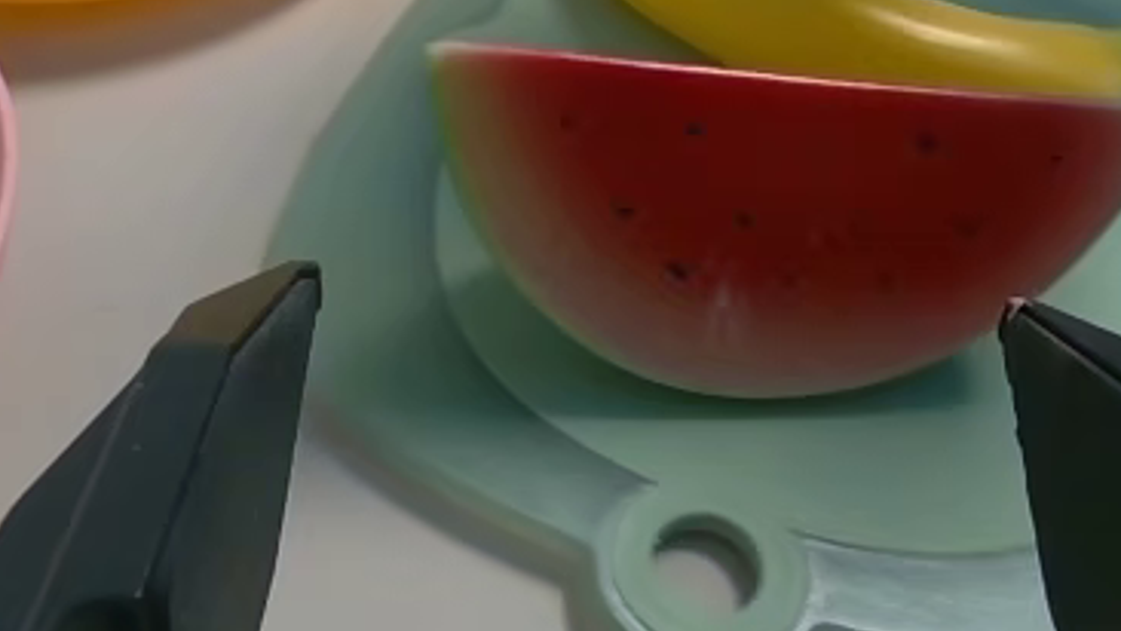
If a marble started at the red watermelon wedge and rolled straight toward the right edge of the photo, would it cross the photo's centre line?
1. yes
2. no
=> 2
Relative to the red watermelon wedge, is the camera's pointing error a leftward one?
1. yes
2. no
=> 1
